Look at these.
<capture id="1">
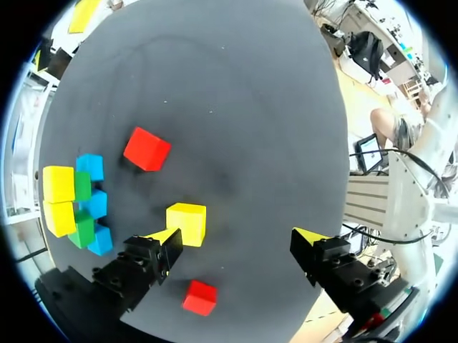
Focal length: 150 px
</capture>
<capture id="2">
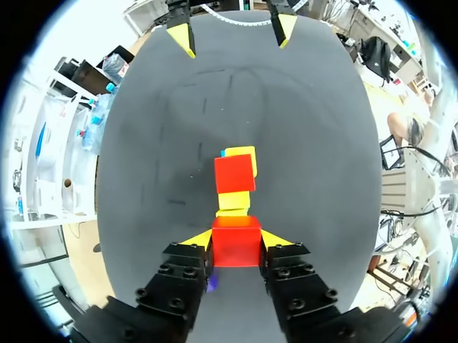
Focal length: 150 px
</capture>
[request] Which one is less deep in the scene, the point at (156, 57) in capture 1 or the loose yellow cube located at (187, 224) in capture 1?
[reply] The loose yellow cube located at (187, 224) in capture 1.
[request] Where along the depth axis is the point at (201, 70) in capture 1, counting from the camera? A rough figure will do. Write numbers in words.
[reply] Fourteen centimetres.
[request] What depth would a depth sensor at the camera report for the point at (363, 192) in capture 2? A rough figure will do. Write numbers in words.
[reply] Twenty-two centimetres.
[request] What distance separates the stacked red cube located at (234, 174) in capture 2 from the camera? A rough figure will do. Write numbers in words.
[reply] Twelve centimetres.
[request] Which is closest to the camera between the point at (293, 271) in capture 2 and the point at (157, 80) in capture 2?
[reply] The point at (293, 271) in capture 2.
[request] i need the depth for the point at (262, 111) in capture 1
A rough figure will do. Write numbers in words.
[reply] Fifteen centimetres.
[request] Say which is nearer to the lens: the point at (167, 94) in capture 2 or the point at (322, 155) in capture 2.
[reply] The point at (322, 155) in capture 2.
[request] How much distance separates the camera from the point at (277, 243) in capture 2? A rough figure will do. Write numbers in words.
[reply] Eight centimetres.
